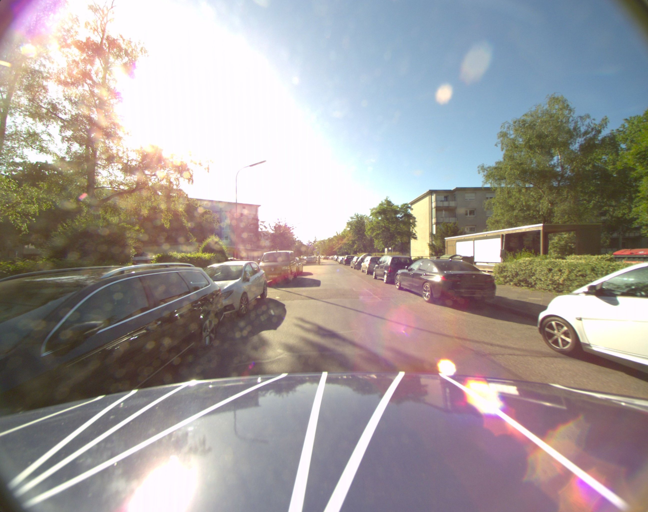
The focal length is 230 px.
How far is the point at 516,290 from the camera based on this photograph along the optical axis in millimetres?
9691

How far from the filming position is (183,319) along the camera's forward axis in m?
3.17

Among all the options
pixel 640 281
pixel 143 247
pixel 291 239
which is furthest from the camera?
pixel 291 239

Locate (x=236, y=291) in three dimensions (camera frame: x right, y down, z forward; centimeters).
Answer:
(-230, 84, 587)

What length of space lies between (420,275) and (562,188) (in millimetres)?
20776

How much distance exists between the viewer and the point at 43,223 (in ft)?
107

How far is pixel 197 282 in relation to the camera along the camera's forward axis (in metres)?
4.16

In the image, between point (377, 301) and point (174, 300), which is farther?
point (377, 301)

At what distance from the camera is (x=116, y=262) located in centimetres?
835

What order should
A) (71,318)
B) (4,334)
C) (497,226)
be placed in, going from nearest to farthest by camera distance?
(71,318) → (4,334) → (497,226)

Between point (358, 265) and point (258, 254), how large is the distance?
23.6 metres

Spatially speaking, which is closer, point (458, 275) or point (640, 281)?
point (640, 281)

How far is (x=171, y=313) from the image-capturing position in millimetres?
3063

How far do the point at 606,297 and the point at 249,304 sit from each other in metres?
6.92

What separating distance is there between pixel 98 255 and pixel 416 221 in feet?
128

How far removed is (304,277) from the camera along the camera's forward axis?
17.3m

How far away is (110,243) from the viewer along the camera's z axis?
8.23m

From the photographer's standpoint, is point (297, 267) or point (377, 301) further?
point (297, 267)

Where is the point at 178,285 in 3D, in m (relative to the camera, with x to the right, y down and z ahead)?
(-2.27, 0.42, 3.53)

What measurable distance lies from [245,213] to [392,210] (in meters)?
42.6

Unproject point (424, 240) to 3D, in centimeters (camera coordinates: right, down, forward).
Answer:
(1792, -316, 4096)

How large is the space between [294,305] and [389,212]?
38017 millimetres

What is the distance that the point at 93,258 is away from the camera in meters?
7.76
